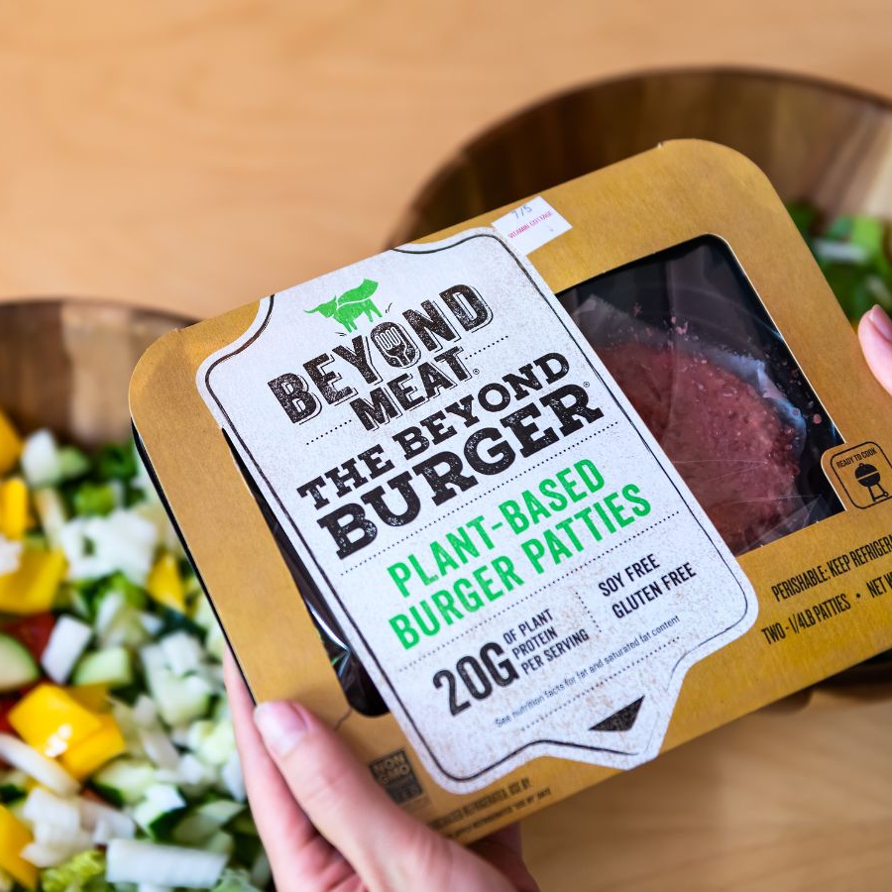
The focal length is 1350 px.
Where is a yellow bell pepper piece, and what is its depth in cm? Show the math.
Position in the image: (52, 720)
Edge pixels: (10, 713), (98, 727)
Size in pixels = √((98 − 10)² + (727 − 713)²) = 89 px
True size ≈ 2.8 cm
Depth = focal length × true size ÷ size in pixels = 1350 × 2.8 ÷ 89 = 42.5 cm
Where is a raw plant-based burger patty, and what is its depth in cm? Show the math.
Position in the image: (713, 437)
Edge pixels: (634, 344), (782, 518)
Size in pixels = √((782 − 634)² + (518 − 344)²) = 228 px
True size ≈ 6.2 cm
Depth = focal length × true size ÷ size in pixels = 1350 × 6.2 ÷ 228 = 36.7 cm
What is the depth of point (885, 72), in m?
0.601
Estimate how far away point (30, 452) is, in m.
0.481
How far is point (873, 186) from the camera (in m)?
0.535
